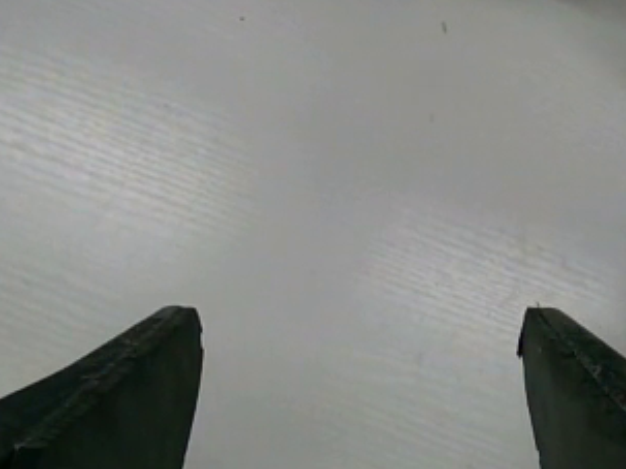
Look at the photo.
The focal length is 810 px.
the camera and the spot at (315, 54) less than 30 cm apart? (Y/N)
N
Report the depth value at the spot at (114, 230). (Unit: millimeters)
Its depth is about 342 mm.
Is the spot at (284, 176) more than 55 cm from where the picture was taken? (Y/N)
N
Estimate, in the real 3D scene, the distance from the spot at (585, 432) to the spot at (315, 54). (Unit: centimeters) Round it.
Straight line: 28 cm.
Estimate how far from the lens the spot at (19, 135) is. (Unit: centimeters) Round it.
It's 34 cm away.
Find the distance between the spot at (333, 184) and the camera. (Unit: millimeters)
I'd estimate 360 mm.
